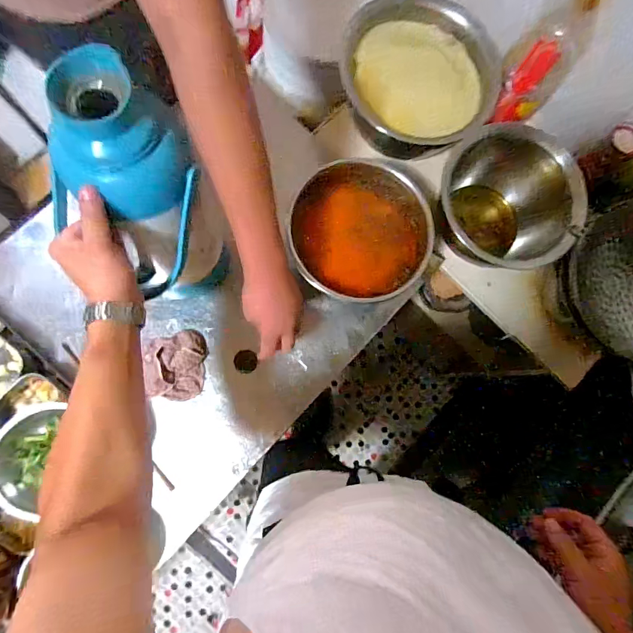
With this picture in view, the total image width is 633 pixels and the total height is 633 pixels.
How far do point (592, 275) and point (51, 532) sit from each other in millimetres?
888

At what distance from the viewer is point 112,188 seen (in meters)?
0.469

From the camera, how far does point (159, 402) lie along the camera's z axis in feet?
2.348

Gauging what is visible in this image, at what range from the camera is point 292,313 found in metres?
0.617

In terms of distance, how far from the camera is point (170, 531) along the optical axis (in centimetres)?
68.4

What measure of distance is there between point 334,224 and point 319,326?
0.190 meters

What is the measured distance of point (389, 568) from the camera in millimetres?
280

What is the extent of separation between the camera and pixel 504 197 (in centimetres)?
84.6

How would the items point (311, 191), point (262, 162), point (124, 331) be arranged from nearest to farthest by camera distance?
point (124, 331) < point (262, 162) < point (311, 191)

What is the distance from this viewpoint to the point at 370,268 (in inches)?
29.10

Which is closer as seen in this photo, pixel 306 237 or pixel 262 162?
pixel 262 162

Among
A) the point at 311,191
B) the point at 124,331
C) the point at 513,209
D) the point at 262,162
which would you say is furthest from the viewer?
the point at 513,209

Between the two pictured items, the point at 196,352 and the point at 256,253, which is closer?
the point at 256,253

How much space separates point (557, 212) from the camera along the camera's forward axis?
75.9 cm

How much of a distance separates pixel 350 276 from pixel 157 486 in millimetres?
505

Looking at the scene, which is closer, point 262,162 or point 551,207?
point 262,162

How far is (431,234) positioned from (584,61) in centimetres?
50.7

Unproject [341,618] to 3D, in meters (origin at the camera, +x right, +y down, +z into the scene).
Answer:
(0.015, 0.179, 0.228)

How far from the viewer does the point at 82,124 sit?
42.0 centimetres

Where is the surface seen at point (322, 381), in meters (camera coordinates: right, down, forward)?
(0.012, 0.127, 0.768)

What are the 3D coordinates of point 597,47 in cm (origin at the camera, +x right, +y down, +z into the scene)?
(53.7, -51.2, 77.6)

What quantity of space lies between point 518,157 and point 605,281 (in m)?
0.292

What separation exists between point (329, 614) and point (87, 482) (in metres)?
0.277
